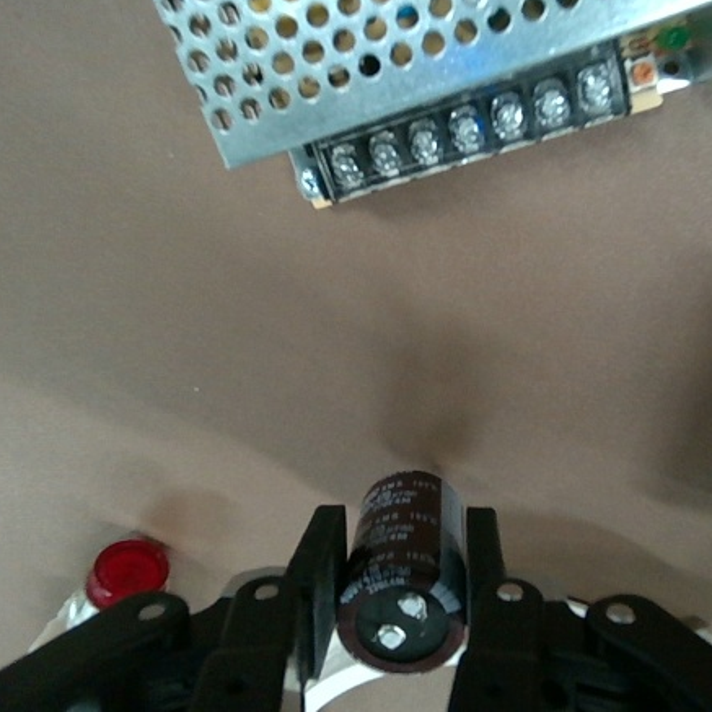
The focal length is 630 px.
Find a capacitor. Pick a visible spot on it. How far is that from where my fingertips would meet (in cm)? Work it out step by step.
Where the fingertips would meet: at (403, 566), depth ~ 16.4 cm
Capacitor: at (399, 615), depth ~ 14.1 cm
Ahead = object depth - fingertip depth = 14.1 - 16.4 = -2.3 cm
Right of the fingertips ~ 0.1 cm
Down from the fingertips ~ 0.2 cm
Distance = sqrt(ahead**2 + right**2 + down**2) = sqrt((-2.3)**2 + 0.1**2 + 0.2**2) = 2.3 cm
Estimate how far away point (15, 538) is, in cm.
22.2
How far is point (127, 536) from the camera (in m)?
0.217
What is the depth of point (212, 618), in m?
0.117
